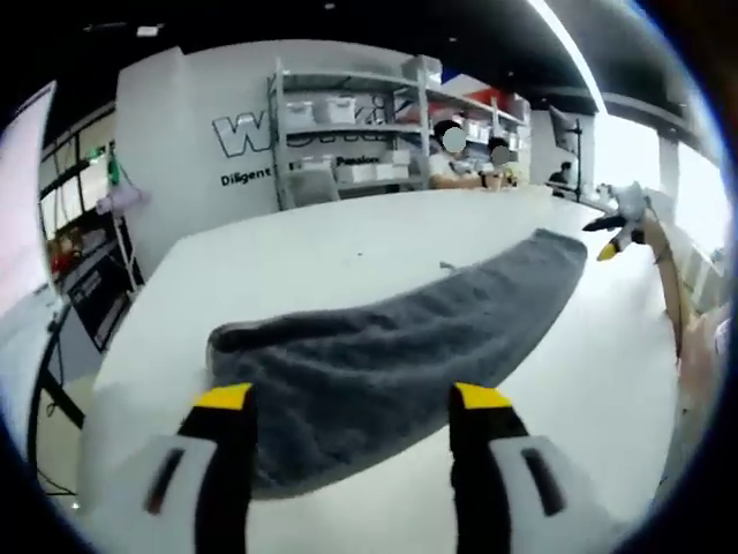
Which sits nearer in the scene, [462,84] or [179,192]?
[179,192]

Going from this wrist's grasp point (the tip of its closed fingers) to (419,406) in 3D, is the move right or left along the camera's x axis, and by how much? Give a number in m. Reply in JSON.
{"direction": "right", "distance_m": 0.044}

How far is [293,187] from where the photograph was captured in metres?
1.47

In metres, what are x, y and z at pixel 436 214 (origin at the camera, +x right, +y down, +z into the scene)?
(0.224, -0.195, 0.706)

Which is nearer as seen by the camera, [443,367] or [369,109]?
[443,367]

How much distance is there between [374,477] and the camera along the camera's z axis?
0.414 feet

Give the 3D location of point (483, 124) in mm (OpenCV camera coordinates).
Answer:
(2141, -2730, 3303)

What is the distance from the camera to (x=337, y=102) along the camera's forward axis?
5.418 ft

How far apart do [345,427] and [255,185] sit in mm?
2489

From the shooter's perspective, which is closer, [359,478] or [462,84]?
[359,478]

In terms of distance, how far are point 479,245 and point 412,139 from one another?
2915 millimetres

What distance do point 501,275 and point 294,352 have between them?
0.998 feet

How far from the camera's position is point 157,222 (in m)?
1.63

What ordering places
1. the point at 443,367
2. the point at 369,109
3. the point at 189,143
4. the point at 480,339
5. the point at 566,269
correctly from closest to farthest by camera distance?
the point at 443,367 → the point at 480,339 → the point at 566,269 → the point at 189,143 → the point at 369,109

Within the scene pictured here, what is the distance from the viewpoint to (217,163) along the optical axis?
1848mm

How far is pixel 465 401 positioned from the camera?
85 millimetres

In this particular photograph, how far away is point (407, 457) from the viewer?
13.8 centimetres

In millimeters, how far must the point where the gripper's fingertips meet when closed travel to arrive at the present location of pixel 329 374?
68

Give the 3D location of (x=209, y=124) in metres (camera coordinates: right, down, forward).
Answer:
(-1.484, -1.476, 1.637)

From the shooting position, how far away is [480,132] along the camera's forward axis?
110.13 inches

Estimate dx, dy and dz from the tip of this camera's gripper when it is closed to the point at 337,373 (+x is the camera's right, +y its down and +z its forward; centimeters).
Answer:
(-1.8, 2.6, 5.9)

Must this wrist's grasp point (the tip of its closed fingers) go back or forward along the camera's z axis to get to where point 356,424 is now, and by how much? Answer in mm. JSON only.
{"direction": "forward", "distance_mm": 22}

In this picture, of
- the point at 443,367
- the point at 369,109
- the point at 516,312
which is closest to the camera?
the point at 443,367

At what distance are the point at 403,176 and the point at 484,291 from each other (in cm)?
236.9

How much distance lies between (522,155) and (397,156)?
375.1 centimetres

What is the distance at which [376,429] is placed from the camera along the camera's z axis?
14.5cm

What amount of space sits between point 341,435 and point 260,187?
2495 mm
